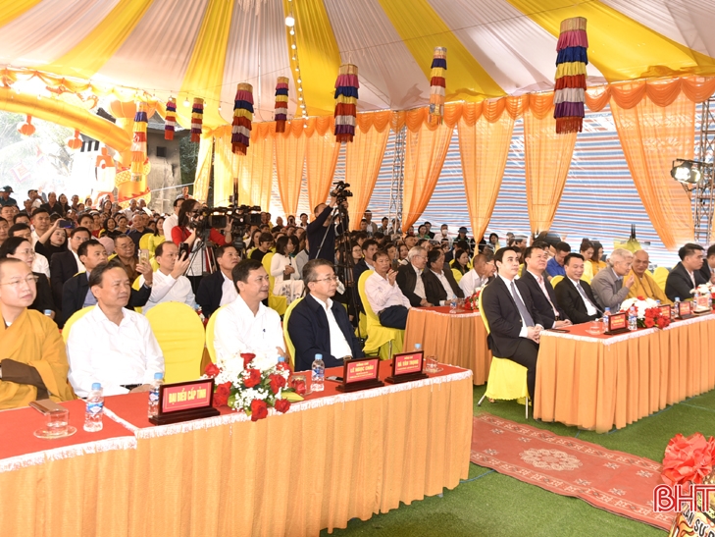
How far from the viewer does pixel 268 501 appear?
253 centimetres

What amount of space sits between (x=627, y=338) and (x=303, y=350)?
2.40 m

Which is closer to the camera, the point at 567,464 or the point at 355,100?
the point at 567,464

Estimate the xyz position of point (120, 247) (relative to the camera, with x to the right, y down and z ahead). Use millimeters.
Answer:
(-2027, -176, 5370)

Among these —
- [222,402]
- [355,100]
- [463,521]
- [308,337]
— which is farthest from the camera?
[355,100]

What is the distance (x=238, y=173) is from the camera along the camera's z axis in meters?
16.3

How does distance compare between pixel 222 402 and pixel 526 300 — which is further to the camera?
pixel 526 300

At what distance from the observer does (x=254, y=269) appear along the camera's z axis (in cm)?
342

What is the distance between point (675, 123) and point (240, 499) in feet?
27.1

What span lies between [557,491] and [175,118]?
11.7 m

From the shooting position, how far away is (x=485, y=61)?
9.65 metres

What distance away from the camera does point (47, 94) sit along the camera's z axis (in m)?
14.0

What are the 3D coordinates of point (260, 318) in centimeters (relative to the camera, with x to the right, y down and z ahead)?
(-54, 28, 352)

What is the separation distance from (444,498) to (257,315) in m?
1.40

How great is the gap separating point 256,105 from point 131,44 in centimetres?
359

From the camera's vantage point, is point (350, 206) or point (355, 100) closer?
point (355, 100)

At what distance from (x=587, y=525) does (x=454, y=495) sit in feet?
2.16

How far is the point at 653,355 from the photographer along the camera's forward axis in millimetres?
4923

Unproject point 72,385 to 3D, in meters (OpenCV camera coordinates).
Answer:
(-1.34, 0.55, 2.95)

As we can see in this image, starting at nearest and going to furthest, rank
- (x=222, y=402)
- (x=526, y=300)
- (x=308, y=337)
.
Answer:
(x=222, y=402) < (x=308, y=337) < (x=526, y=300)

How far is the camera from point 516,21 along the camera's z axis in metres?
8.40

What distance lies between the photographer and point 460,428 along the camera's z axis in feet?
10.8

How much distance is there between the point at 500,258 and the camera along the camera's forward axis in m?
4.89
